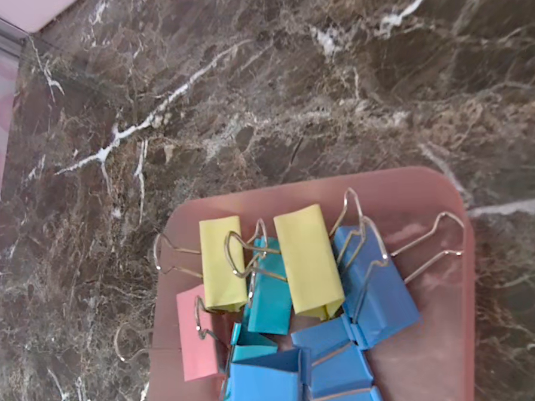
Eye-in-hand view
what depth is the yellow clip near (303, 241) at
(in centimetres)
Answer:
20.2
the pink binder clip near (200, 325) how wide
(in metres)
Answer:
0.028
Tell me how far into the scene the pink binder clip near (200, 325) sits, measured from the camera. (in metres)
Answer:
0.237
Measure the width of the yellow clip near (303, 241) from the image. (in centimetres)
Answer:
2.5
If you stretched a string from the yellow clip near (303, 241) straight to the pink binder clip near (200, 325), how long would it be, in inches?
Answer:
3.3
